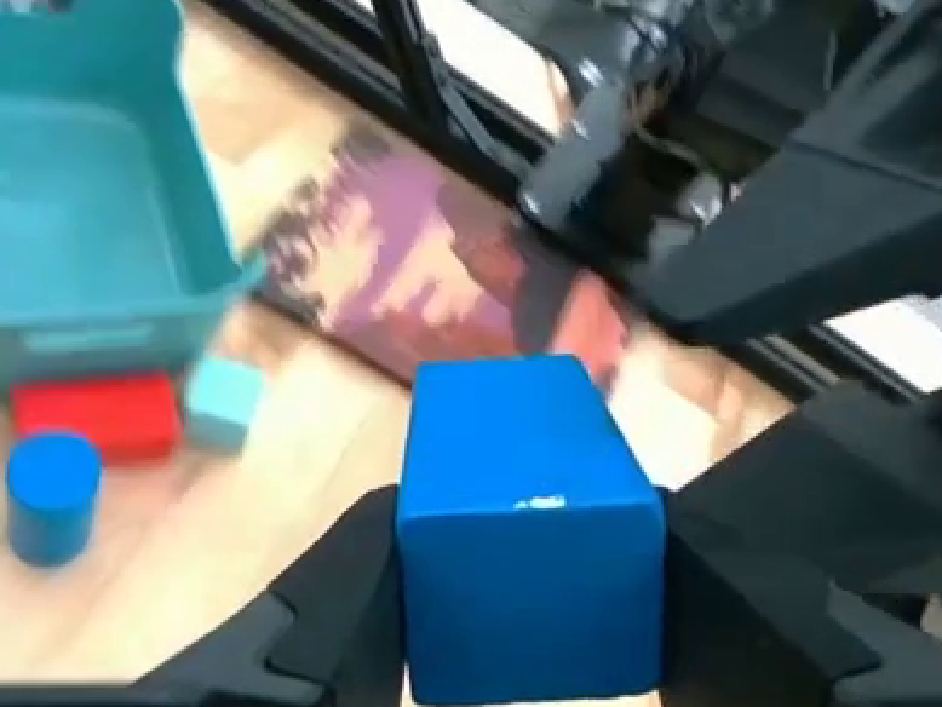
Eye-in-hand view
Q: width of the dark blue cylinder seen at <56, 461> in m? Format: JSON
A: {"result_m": 0.029}
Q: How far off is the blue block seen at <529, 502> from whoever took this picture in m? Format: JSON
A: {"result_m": 0.086}
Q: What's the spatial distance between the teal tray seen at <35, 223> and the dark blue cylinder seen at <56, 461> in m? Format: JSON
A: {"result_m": 0.157}
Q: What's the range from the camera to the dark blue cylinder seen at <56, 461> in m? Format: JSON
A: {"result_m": 0.277}
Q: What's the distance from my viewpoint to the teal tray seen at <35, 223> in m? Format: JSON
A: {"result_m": 0.376}
